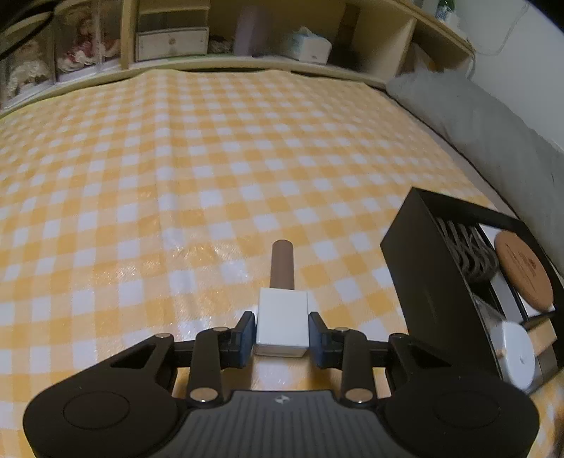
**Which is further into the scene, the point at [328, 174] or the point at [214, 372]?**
point at [328, 174]

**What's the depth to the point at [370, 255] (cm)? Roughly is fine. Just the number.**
23

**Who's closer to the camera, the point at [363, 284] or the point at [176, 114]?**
point at [363, 284]

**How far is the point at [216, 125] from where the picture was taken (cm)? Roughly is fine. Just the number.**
31

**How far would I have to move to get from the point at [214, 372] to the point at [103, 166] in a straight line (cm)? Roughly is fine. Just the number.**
26

